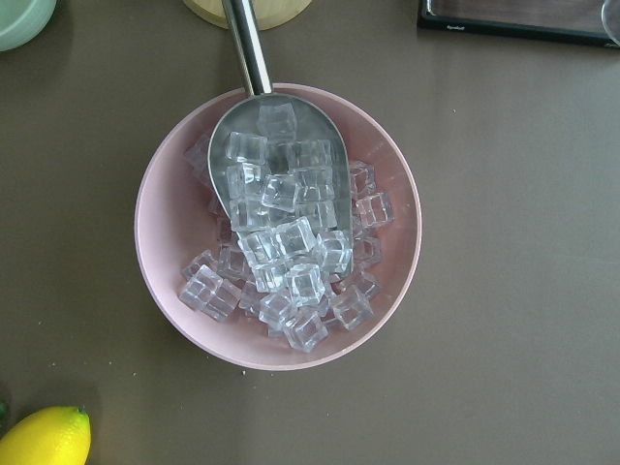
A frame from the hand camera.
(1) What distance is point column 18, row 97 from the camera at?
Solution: About 40.7 centimetres
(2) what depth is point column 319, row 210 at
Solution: About 31.8 centimetres
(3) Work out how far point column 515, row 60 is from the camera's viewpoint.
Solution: About 41.2 centimetres
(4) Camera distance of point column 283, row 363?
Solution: About 31.1 centimetres
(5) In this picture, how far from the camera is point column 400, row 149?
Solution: About 40.9 centimetres
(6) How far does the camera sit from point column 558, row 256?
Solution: About 40.7 centimetres
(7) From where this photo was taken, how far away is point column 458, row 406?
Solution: About 40.3 centimetres
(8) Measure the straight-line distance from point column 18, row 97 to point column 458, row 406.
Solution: About 48.8 centimetres
